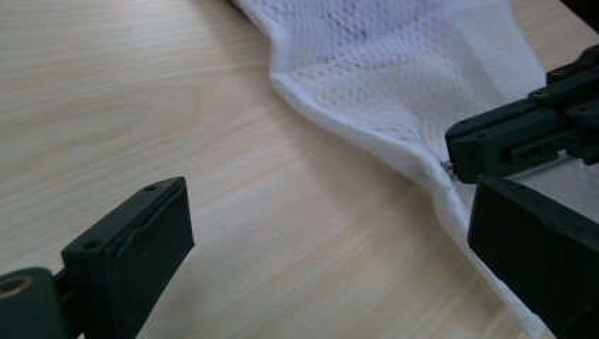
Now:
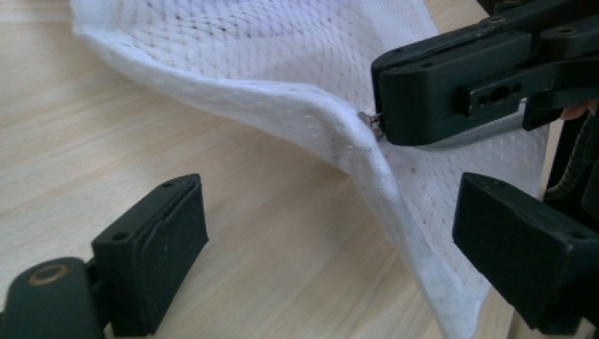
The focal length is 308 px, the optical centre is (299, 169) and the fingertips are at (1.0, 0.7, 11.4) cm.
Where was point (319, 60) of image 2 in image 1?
[427, 82]
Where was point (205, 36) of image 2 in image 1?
[345, 71]
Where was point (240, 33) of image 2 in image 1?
[369, 66]
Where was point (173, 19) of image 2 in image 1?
[323, 61]
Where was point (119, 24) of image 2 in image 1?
[294, 68]
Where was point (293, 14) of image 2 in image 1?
[406, 48]
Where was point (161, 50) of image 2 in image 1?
[317, 84]
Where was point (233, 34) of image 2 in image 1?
[364, 68]
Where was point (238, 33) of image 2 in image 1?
[367, 67]
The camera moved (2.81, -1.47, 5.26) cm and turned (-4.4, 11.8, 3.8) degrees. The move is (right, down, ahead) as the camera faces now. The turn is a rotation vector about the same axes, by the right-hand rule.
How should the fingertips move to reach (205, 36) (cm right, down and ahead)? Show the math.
In image 1: (345, 71)
Lens distortion: small
Without the rotation = (345, 71) rotated by (4.4, -11.8, -3.8) degrees = (274, 44)
Parallax in x = 274 − 205 = 69 px
Pixels from centre = 274 − 299 = -25 px
Depth = (focal length × move right − pixels from centre × move ahead) / parallax = (308 × 2.81 − (-25) × 5.26) / 69 = (865.48 − (-131.5)) / 69 = 996.98 / 69 = 14.4 cm
Right of the camera = (x − centre x) × depth / focal length = (205 − 299) × 14.4 / 308 = -4.4 cm
Down from the camera = (y − centre y) × depth / focal length = (36 − 169) × 14.4 / 308 = -6.2 cm
From the fingertips = (right, down, depth) − fingertips = (-4.4, -6.2, 14.4) − (1.0, 0.7, 11.4) = (-5.4, -6.9, 3.0) cm
Would the fingertips close on that exact spot? no
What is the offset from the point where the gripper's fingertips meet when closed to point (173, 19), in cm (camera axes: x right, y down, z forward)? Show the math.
In image 1: (323, 61)
Lens distortion: small
Without the rotation = (323, 61) rotated by (4.4, -11.8, -3.8) degrees = (251, 33)
Parallax in x = 251 − 173 = 78 px
Pixels from centre = 251 − 299 = -48 px
Depth = (focal length × move right − pixels from centre × move ahead) / parallax = (308 × 2.81 − (-48) × 5.26) / 78 = (865.48 − (-252.48)) / 78 = 1117.96 / 78 = 14.3 cm
Right of the camera = (x − centre x) × depth / focal length = (173 − 299) × 14.3 / 308 = -5.9 cm
Down from the camera = (y − centre y) × depth / focal length = (19 − 169) × 14.3 / 308 = -7.0 cm
From the fingertips = (right, down, depth) − fingertips = (-5.9, -7.0, 14.3) − (1.0, 0.7, 11.4) = (-6.9, -7.7, 2.9) cm
Would the fingertips close on that exact spot? no
